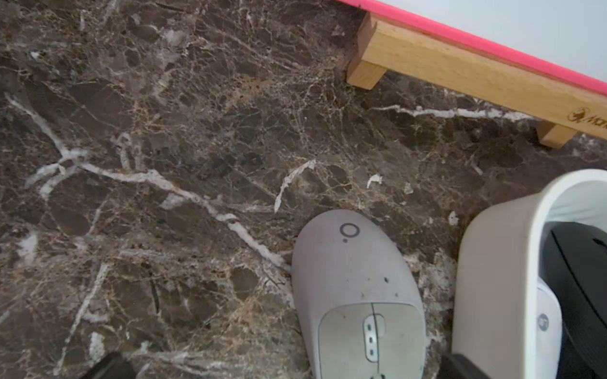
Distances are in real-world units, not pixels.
### How much distance lies between the spot at (554, 12) and the spot at (532, 239), point to point? Roughly is fine. Use a full sentence.
From the spot at (554, 12) to the spot at (532, 239) it is 11 centimetres.

### How much further from the camera does the spot at (461, 275) appear to be than the marble table at (83, 149)? Roughly is fine. Use a full sentence.
Along the optical axis, the spot at (461, 275) is offset behind the marble table at (83, 149) by 4 centimetres.

### Find out if the grey mouse at (358, 325) is farther than 30 centimetres from the camera
Write 1 for yes and 0 for no.
0

### Tell me which of the spot at (321, 46) and the spot at (554, 12) sits nearer to the lens. Use a full sentence.
In this photo, of the spot at (321, 46) and the spot at (554, 12), the one closer to the camera is the spot at (554, 12).

